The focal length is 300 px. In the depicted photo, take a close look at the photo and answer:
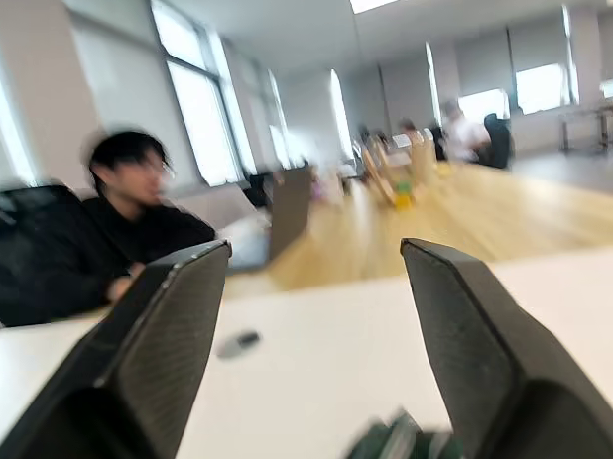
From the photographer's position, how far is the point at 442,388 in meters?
0.08

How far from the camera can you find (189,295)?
0.07m

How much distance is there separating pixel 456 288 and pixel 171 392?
0.224 ft

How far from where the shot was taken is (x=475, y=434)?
6.3 cm

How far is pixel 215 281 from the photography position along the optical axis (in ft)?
0.30

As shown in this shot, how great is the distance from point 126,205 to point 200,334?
41.22 inches

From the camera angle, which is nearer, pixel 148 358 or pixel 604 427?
pixel 604 427

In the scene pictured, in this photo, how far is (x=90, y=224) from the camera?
2.971ft

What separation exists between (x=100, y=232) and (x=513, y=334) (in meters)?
1.08

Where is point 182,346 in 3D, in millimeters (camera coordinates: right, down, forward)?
(-30, 28, 71)

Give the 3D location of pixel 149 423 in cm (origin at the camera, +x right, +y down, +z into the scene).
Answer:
(-3.2, 4.0, 6.0)

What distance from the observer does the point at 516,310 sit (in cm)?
6.0

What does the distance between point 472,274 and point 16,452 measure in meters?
0.09

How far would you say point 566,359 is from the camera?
51 mm

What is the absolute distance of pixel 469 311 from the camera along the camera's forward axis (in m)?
0.06

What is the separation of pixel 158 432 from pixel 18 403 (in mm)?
490

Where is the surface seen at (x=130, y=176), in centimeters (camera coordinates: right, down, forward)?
(-53.7, -16.0, 92.9)

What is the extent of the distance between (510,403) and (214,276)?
7.6cm

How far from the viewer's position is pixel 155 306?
0.206 ft
